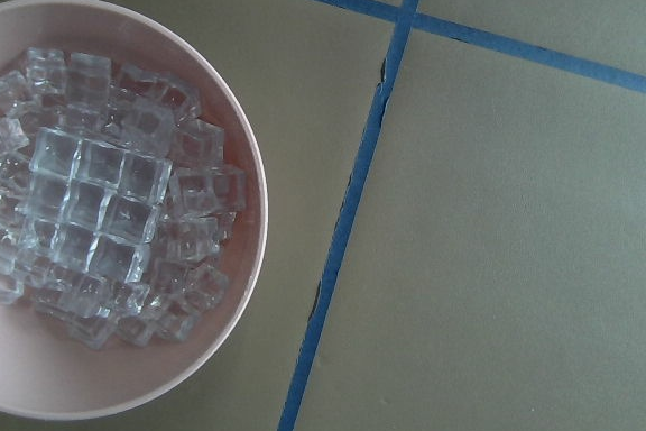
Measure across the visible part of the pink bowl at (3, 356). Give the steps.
Physical size ≈ 19.9 cm
Opposite edges: (97, 1), (97, 415)
Size in pixels = 415 - 1 = 414 px
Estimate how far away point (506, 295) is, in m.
0.34
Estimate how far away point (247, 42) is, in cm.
33.4
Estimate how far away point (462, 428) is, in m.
0.34
